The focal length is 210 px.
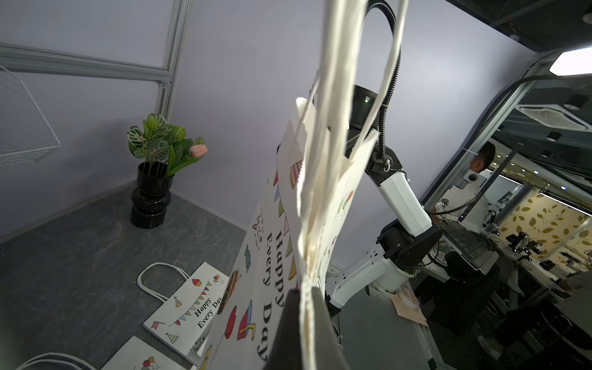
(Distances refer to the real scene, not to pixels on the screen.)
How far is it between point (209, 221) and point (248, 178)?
214 millimetres

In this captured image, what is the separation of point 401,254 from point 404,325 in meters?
0.541

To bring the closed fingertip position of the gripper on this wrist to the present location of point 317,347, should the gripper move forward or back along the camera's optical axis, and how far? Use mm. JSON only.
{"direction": "back", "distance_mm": 33}

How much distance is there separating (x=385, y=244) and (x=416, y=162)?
365 mm

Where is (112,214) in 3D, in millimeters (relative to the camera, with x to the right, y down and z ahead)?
(-571, 92, 634)

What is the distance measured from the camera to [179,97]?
747mm

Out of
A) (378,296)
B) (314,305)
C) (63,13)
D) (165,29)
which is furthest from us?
(378,296)

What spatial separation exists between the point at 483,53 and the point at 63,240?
1.236 m

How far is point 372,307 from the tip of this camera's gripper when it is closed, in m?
0.878

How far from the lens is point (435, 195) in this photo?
73.7 centimetres

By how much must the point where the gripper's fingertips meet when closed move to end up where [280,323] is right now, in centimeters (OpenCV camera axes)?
(-0.6, -0.4, -2.2)

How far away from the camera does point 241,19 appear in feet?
2.138

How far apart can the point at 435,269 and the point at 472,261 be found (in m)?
0.706

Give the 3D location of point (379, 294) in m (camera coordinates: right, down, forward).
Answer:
(0.349, 0.453, 0.897)

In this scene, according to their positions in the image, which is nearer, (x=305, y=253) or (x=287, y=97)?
(x=305, y=253)

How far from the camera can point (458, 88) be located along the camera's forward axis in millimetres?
645

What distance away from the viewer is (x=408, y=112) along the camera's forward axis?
0.684m

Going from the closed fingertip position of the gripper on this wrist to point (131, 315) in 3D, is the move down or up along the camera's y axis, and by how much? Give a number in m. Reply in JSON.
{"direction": "down", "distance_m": 0.227}

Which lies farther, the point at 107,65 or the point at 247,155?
the point at 247,155

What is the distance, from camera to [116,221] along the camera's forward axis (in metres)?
0.621

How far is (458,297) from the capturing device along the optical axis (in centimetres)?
168.9

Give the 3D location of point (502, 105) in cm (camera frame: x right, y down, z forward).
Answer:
(60.8, -21.6, 61.8)

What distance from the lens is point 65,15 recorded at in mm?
419

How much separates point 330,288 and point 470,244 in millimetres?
549

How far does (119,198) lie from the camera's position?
2.276 feet

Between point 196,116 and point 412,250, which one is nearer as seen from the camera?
point 412,250

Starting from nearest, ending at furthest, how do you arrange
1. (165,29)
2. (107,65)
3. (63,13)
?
(63,13)
(107,65)
(165,29)
